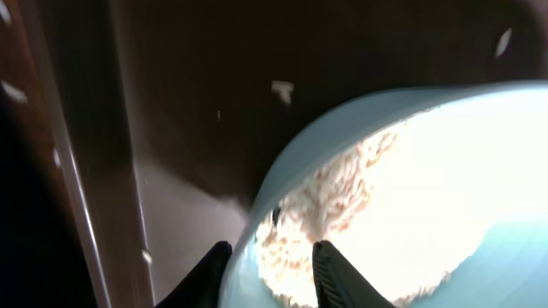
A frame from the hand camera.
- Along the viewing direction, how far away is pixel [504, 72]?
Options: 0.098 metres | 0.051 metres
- 0.098 metres
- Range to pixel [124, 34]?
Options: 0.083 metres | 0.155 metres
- 0.083 metres
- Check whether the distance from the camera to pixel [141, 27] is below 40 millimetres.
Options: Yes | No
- No
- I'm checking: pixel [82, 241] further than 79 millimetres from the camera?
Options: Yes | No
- Yes
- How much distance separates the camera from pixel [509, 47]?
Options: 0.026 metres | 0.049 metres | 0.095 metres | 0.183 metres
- 0.095 metres
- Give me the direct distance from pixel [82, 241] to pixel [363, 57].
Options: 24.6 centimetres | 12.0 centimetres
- 12.0 centimetres
